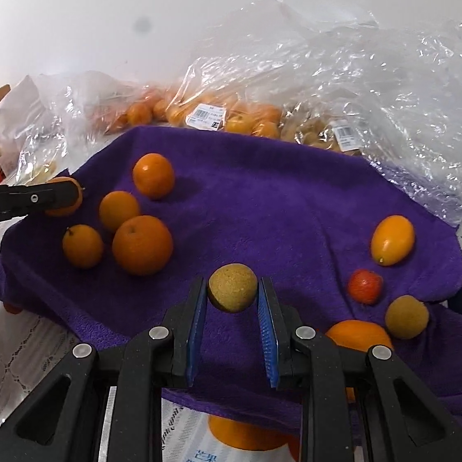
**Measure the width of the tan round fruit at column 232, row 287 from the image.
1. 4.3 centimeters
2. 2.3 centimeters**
2

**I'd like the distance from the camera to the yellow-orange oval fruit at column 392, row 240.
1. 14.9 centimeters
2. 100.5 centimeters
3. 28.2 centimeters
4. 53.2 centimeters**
1

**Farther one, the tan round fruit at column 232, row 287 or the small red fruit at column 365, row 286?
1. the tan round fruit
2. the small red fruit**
2

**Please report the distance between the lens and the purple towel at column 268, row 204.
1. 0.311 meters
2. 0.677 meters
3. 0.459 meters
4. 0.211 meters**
4

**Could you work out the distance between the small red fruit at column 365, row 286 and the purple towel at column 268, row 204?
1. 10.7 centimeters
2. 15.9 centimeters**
1

